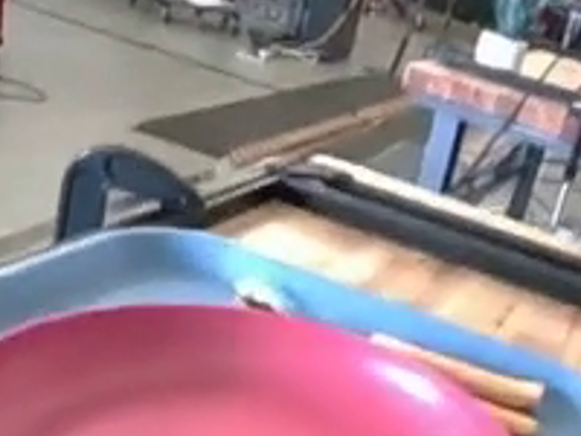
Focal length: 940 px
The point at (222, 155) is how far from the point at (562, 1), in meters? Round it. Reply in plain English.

Straight-line distance, the point at (562, 1) to the point at (222, 155): 1.76 m.

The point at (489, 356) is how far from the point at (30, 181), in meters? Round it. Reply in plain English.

Straight-line distance, the point at (30, 181) to the point at (489, 356): 2.78 m.

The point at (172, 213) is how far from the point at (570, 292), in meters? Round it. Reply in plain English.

Straight-line distance, the point at (570, 292) to the point at (172, 213): 0.32 m.

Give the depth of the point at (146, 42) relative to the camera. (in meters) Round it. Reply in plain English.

The point at (146, 42) appears at a camera distance of 5.32 m.

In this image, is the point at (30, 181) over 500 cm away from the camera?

nope

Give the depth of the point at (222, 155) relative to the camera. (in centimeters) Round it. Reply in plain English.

Along the camera's viewing axis, the point at (222, 155) is 372 cm out.

